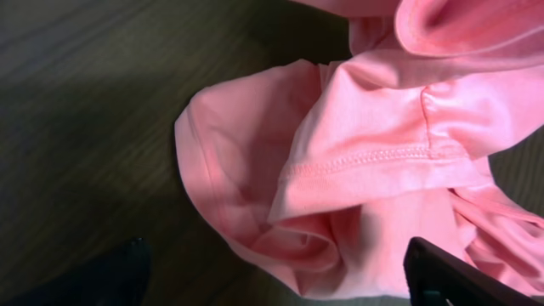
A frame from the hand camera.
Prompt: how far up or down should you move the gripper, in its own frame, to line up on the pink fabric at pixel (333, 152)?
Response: Up: 0.021 m.

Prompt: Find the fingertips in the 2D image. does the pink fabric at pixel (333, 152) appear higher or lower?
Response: Higher.

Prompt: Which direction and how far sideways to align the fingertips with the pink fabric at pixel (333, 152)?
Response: Right: 0.026 m.

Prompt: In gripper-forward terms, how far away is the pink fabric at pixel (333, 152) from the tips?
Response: 0.036 m.

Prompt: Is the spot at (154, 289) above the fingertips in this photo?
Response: No.

